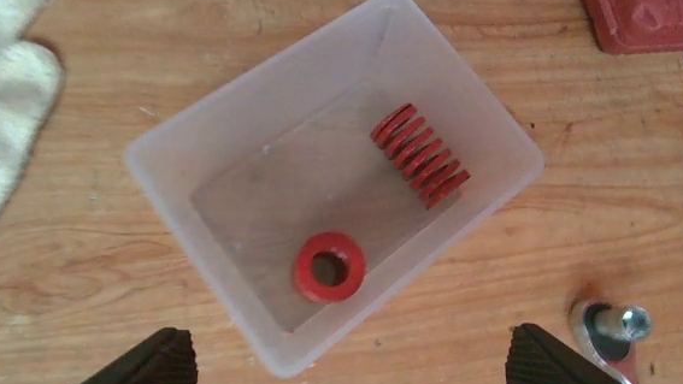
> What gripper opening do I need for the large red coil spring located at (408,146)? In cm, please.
Looks like 2.7 centimetres.
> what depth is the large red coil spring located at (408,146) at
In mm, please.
Looks like 244 millimetres.
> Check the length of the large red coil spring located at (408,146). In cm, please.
It comes to about 5.2 centimetres.
